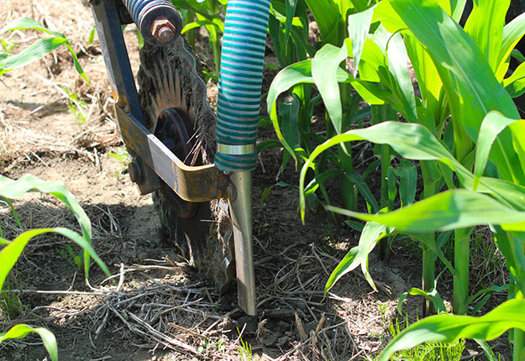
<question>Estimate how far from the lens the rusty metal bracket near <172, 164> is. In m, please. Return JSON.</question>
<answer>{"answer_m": 1.6}</answer>
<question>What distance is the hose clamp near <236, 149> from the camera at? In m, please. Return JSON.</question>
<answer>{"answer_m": 1.5}</answer>
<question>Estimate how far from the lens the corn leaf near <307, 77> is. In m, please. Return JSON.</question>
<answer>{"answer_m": 1.4}</answer>
